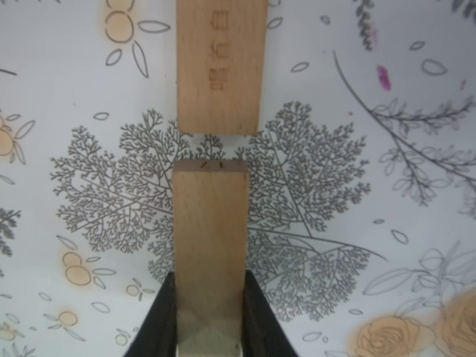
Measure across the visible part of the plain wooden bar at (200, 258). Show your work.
Actual size ≈ 2.5 cm
Edges: (174, 258), (246, 258)
Apparent size = 246 - 174 = 72 px
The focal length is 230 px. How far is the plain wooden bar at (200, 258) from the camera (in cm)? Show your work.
Distance = focal length · actual size / apparent size = 230 · 2.5 / 72 = 8.0 cm
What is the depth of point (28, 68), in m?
0.081
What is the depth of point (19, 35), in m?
0.078
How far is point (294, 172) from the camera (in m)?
0.087
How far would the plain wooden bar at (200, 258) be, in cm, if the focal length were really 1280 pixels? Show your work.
Distance = focal length · actual size / apparent size = 1280 · 2.5 / 72 = 44.4 cm
